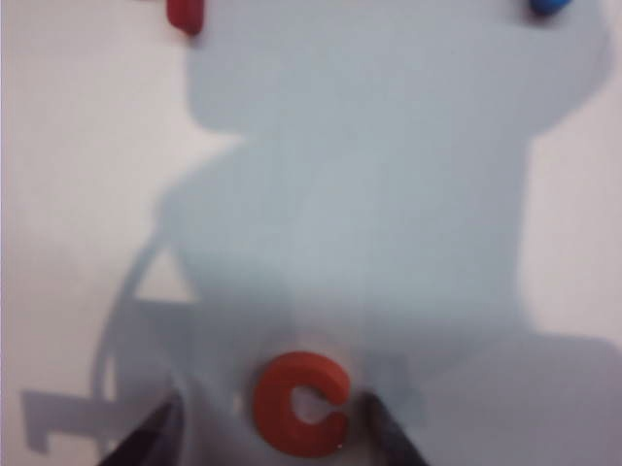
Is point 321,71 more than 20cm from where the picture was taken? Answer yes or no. No.
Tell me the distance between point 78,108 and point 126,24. Approximately 2.1cm.
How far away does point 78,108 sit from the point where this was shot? Approximately 9.7cm.
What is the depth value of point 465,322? Approximately 9.3cm.
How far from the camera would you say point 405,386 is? Approximately 9.8cm.
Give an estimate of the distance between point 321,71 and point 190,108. Approximately 2.8cm.
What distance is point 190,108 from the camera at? Approximately 9.3cm.
